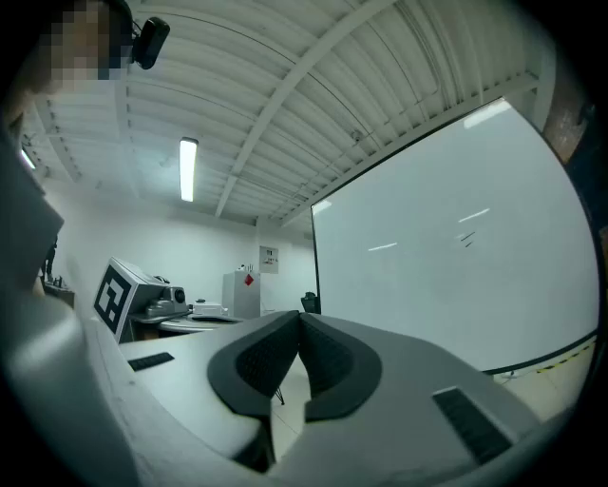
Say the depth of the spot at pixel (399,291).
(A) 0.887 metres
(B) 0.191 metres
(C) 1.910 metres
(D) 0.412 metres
D

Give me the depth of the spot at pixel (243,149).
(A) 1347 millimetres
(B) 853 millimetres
A

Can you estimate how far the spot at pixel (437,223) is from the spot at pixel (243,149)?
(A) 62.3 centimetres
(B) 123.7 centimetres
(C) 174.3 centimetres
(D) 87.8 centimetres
C

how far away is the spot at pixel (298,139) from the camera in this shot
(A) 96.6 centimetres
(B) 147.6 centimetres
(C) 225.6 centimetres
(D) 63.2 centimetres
B

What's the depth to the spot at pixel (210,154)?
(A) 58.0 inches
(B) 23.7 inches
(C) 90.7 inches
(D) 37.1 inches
A

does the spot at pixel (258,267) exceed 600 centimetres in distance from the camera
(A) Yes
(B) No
B

